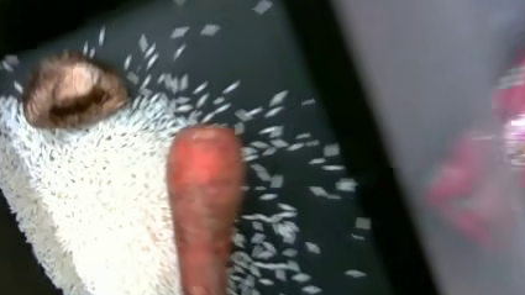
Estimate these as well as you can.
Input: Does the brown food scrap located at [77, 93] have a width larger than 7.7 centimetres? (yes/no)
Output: no
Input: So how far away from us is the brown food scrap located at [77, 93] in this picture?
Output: 16.7 centimetres
